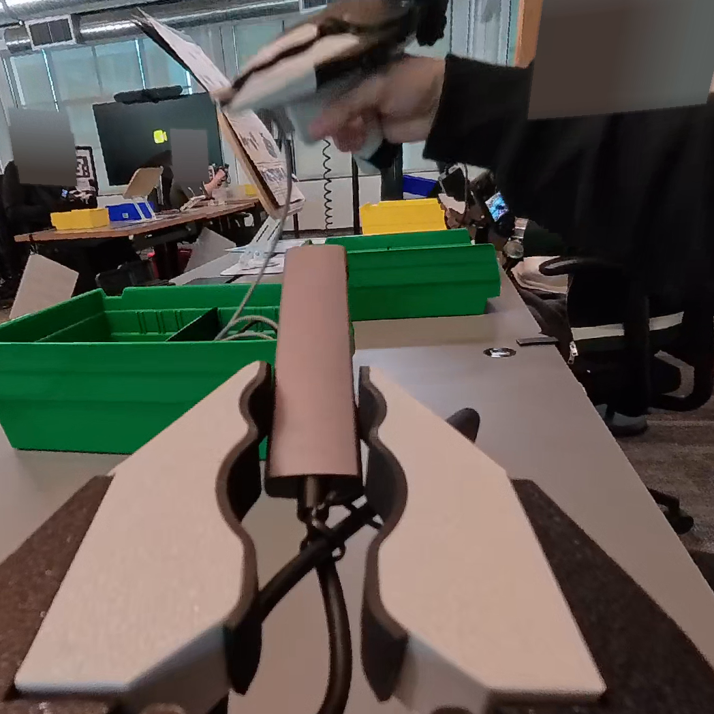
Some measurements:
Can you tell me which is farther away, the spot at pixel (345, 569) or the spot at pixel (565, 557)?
The spot at pixel (345, 569)
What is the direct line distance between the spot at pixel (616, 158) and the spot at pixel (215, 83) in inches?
42.0 in
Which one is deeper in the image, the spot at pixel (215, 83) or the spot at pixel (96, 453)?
The spot at pixel (215, 83)
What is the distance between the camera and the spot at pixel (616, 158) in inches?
17.7 in
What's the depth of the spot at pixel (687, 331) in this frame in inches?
47.0 in
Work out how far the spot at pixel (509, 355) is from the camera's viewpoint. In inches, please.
25.3 in
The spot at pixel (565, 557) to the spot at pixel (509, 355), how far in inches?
22.8 in
